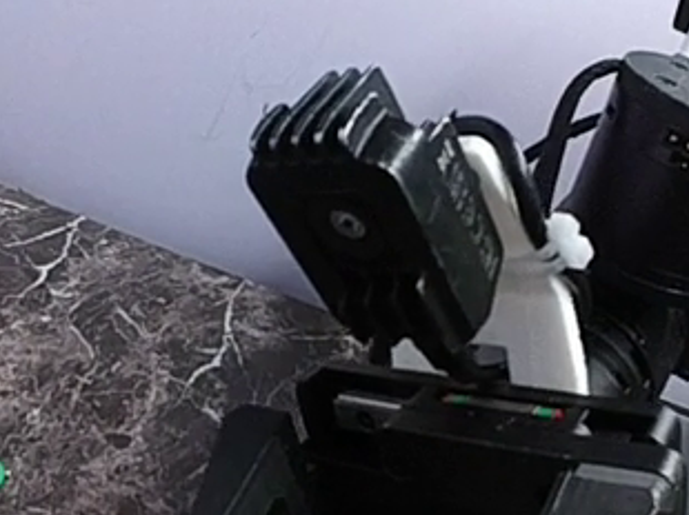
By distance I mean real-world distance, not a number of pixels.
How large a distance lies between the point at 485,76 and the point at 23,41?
19.17 inches

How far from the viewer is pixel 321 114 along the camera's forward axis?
12.8 cm

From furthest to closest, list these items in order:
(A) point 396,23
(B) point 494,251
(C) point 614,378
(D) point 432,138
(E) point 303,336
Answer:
(A) point 396,23 > (E) point 303,336 > (C) point 614,378 > (B) point 494,251 > (D) point 432,138

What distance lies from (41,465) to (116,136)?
1.481 feet

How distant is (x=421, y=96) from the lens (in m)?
0.71

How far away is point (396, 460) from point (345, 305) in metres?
0.04

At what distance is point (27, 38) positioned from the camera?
75.6 cm

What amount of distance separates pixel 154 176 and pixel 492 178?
0.68m

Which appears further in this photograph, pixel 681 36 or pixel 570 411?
pixel 681 36

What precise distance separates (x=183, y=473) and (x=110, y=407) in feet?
0.24

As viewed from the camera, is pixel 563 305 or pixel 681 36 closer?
pixel 563 305

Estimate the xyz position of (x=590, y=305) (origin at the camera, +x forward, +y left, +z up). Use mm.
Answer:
(216, -72, -14)

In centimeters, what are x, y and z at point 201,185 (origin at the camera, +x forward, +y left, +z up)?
(77.7, 14.8, 7.5)

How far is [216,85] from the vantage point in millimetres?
742

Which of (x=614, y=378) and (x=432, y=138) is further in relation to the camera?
(x=614, y=378)

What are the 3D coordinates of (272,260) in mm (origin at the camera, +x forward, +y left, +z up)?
(796, 75, -3)

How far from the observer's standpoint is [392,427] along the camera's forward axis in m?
0.17

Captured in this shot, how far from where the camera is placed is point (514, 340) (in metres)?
0.17

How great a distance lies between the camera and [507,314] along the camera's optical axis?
0.543 ft

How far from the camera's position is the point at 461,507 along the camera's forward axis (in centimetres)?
16.7

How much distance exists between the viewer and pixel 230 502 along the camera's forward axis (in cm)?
16.7

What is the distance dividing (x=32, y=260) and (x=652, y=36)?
590 millimetres

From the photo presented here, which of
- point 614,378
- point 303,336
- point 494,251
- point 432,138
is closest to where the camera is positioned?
point 432,138
